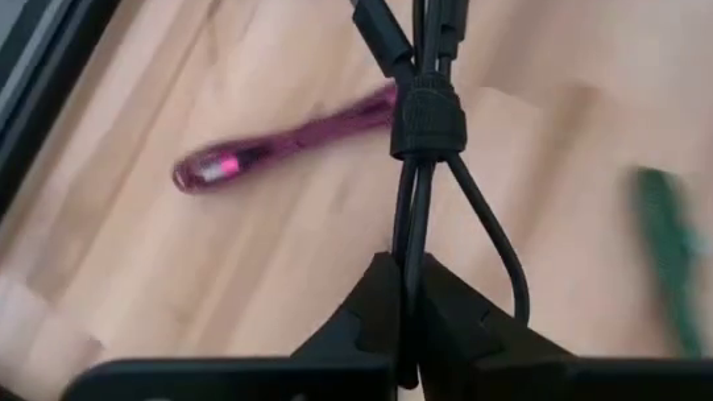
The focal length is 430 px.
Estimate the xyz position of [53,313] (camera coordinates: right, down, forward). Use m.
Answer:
(-0.198, 0.074, 0.281)

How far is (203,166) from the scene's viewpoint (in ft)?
0.865

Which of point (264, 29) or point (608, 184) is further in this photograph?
point (264, 29)

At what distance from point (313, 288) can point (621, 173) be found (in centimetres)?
19.9

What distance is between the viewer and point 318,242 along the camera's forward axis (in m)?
0.267

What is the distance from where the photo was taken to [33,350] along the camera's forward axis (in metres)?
0.280

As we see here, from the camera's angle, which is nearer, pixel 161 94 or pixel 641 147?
pixel 641 147

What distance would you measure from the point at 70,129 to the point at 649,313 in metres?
0.386

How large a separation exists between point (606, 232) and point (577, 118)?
0.071 m

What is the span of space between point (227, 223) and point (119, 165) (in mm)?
86

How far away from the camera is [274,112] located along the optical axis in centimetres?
28.0

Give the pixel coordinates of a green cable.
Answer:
(671, 257)

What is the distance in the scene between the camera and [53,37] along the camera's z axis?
28.4 cm

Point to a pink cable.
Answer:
(289,149)

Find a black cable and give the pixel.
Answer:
(419, 158)

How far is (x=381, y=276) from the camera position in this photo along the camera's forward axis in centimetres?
9.0

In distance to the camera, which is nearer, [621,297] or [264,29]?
[621,297]

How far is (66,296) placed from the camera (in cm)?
28.2

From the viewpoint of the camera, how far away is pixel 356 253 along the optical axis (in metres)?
0.263

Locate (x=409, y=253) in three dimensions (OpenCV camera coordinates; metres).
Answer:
(0.012, 0.012, 0.094)
